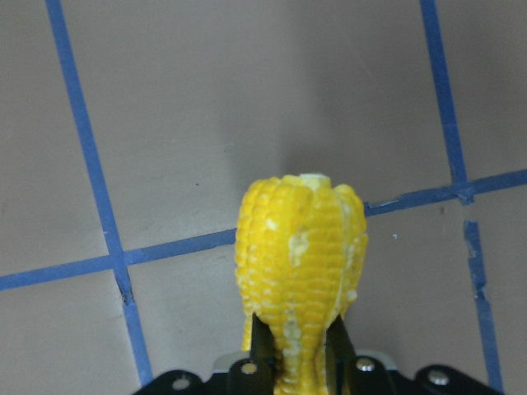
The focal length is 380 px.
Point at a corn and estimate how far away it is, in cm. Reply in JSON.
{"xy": [302, 239], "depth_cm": 14.4}
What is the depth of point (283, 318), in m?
0.144
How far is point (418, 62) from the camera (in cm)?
24.9
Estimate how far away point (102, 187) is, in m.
0.259
